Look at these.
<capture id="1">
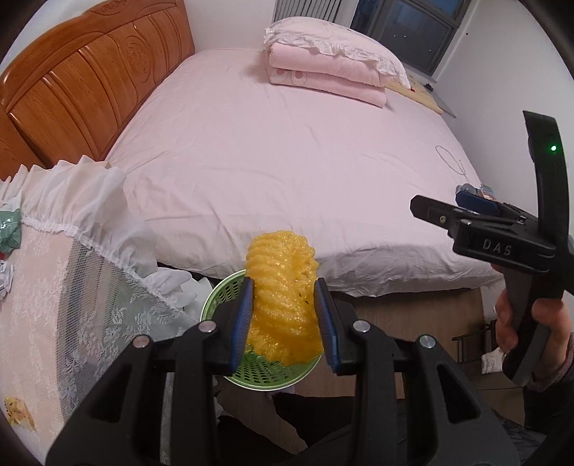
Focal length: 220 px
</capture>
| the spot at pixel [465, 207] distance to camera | 7 inches |
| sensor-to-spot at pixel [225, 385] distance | 30 inches |
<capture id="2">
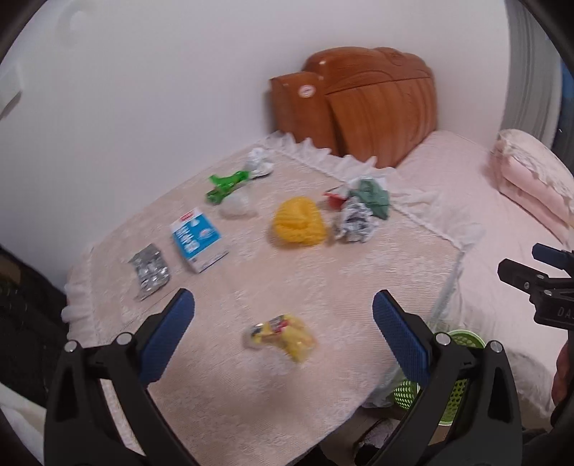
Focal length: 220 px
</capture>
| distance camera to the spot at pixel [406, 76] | 31 inches |
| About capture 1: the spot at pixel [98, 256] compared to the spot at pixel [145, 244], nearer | the spot at pixel [98, 256] |
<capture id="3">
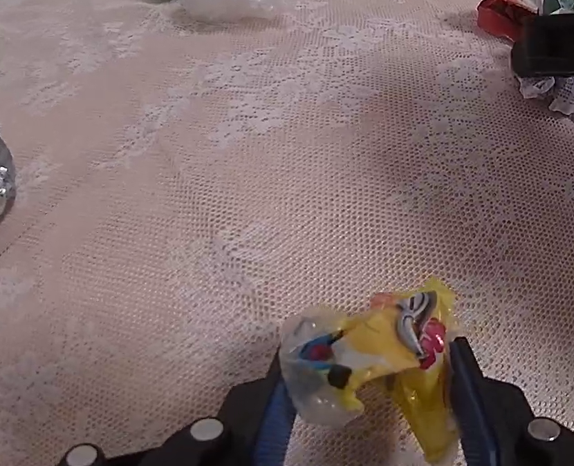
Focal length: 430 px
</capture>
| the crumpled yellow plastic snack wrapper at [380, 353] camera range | 4 inches |
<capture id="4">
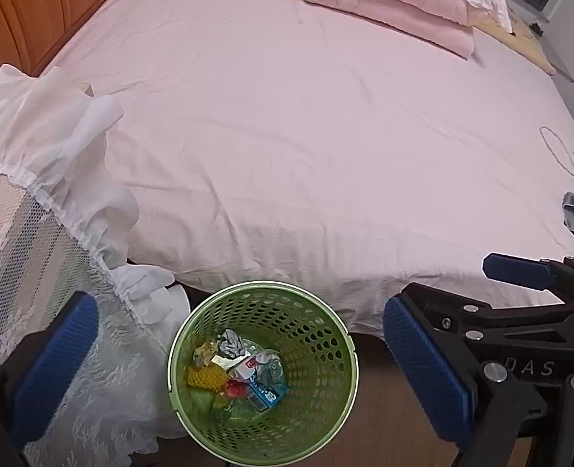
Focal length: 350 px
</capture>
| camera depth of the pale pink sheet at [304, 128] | 27 inches |
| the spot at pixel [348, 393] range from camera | 19 inches |
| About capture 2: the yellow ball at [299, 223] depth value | 12 inches |
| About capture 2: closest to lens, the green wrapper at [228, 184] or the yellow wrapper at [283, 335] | the yellow wrapper |
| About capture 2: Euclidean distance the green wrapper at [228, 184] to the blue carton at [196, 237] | 6 inches |
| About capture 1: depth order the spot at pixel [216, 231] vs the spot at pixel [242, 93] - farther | the spot at pixel [242, 93] |
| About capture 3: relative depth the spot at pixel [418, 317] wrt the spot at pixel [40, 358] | -2 inches |
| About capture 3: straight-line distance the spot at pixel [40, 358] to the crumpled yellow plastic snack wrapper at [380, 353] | 6 inches |
